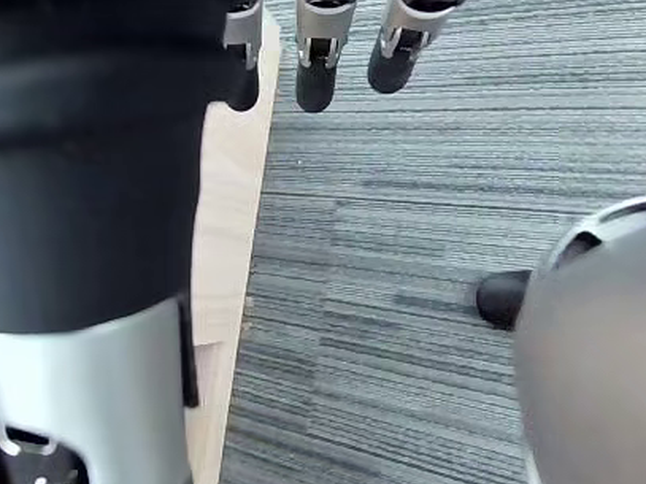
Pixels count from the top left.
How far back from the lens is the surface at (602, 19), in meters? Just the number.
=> 0.59
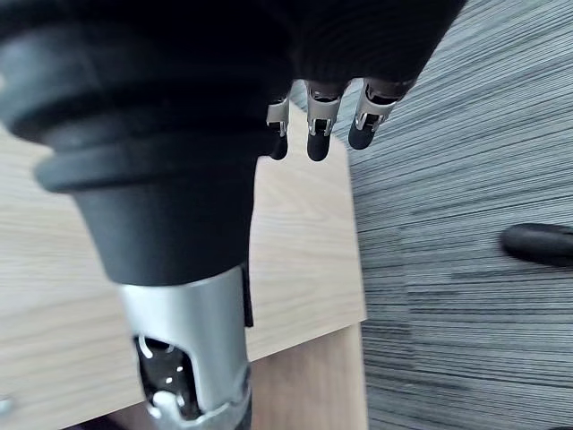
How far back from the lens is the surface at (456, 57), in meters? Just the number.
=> 0.59
